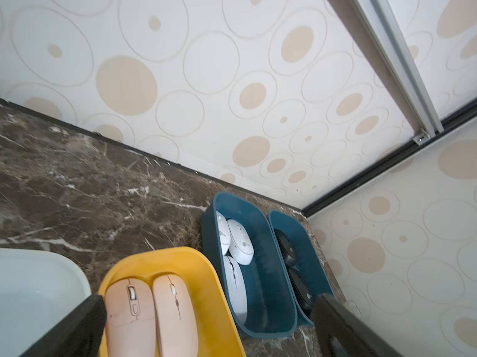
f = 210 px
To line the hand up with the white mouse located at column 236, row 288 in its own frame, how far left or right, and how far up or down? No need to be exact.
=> right 50 millimetres, then down 227 millimetres
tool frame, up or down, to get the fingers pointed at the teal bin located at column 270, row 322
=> down
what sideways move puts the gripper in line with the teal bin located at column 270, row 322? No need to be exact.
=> right 115 millimetres
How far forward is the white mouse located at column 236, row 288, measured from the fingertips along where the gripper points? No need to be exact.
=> 192 millimetres
